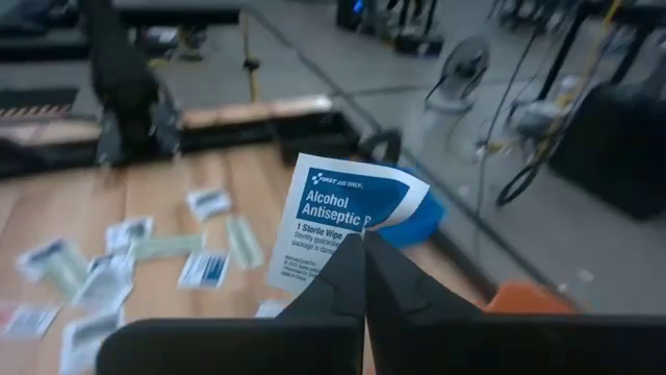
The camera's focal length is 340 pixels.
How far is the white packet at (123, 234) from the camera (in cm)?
40.8
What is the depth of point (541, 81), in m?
3.242
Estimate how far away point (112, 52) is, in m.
0.467
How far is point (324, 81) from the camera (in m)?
3.277
